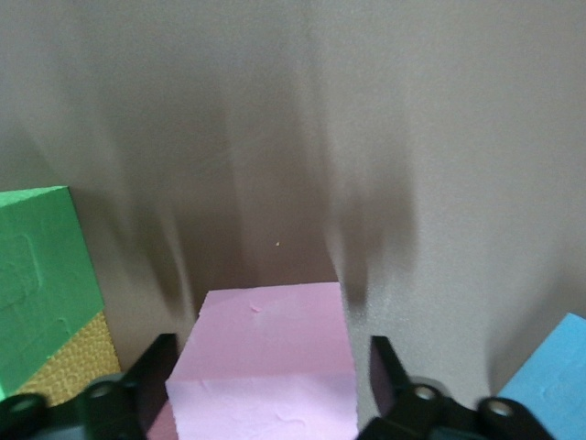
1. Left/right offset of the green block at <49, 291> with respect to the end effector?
Best guess: 0.088 meters left.
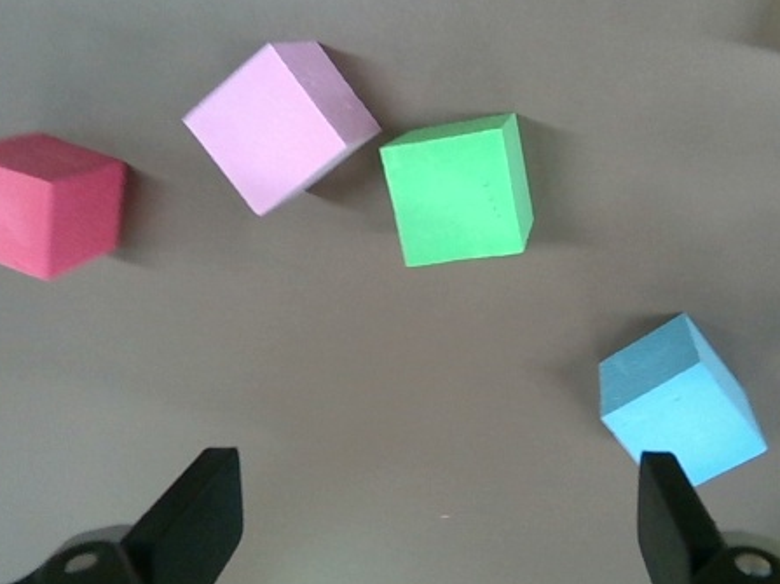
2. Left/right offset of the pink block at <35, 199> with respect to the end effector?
Best guess: 0.232 meters left.
